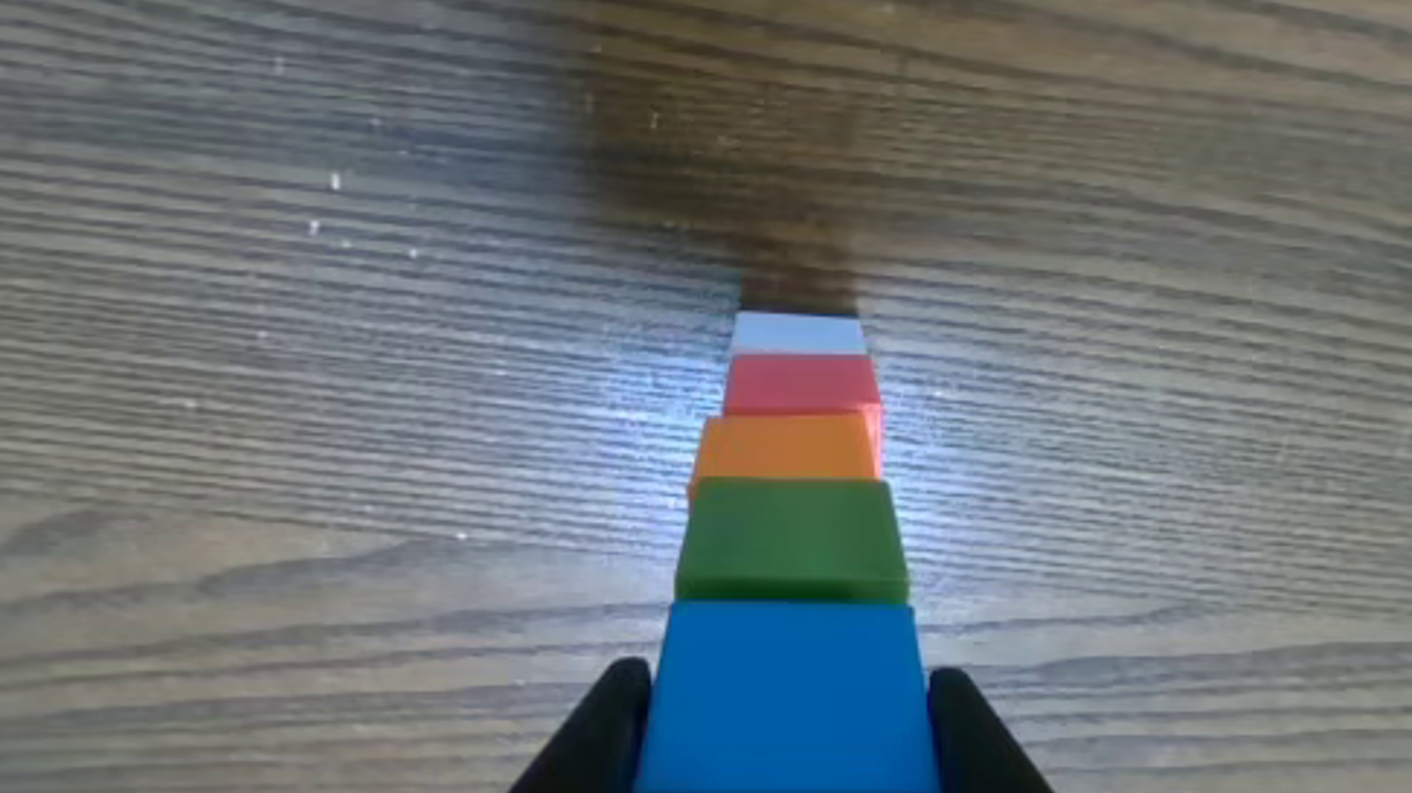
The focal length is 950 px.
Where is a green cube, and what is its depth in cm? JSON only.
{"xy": [791, 538], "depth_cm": 10.8}
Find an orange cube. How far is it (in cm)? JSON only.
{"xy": [809, 445], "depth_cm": 13.1}
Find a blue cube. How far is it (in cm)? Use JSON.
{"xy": [782, 791], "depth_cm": 7.5}
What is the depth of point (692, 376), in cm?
20.5
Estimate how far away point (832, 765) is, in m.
0.08
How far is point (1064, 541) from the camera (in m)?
0.22
